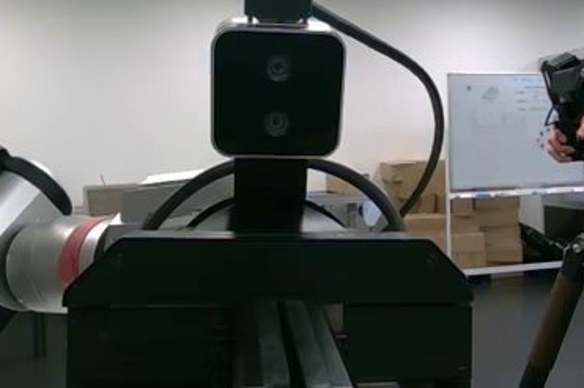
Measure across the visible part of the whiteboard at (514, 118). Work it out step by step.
Real size: about 92.4 cm
Endpoints: (513, 75), (517, 188)
Size in the image = sqrt((517 - 513)^2 + (188 - 75)^2) = 113 px
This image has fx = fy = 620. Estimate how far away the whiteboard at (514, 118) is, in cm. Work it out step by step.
Distance from the camera = focal length * real size / size in the image = 620 * 92.4 / 113 = 507.0 cm
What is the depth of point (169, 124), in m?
5.33
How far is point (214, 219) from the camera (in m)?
0.22
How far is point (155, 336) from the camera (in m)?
0.17
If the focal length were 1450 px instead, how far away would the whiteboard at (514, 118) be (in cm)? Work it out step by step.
Distance from the camera = focal length * real size / size in the image = 1450 * 92.4 / 113 = 1185.7 cm
